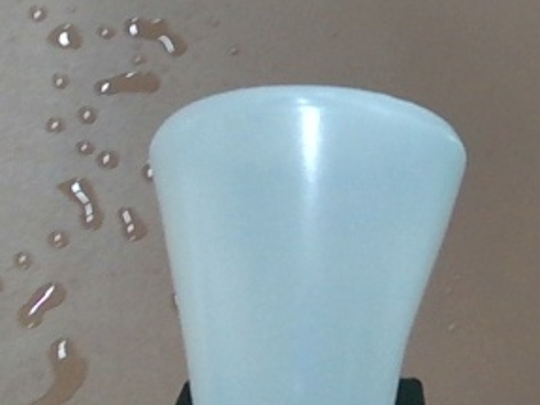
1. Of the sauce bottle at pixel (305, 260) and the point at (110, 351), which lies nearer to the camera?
Should be the sauce bottle at pixel (305, 260).
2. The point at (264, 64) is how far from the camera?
Looks like 40.8 cm.
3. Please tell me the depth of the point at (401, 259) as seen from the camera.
Estimated at 12.4 cm.
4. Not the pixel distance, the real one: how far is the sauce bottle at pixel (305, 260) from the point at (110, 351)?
My estimate is 25.5 cm.
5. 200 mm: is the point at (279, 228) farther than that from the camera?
no
